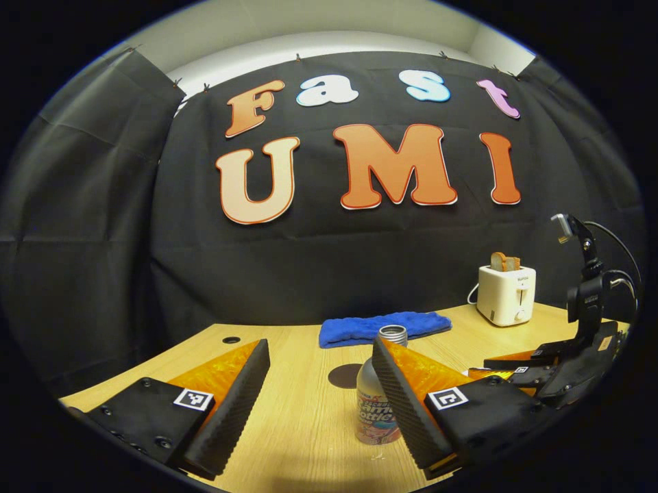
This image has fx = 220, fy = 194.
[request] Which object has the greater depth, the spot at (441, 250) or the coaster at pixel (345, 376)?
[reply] the spot at (441, 250)
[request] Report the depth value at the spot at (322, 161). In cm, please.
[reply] approximately 60.5 centimetres
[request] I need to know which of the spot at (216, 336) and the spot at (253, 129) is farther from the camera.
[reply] the spot at (253, 129)
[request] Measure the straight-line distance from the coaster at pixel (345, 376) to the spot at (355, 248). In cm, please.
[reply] approximately 38.4 centimetres
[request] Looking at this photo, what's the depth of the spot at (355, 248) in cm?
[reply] approximately 61.2 centimetres
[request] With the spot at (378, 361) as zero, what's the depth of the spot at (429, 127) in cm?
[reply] approximately 43.6 centimetres
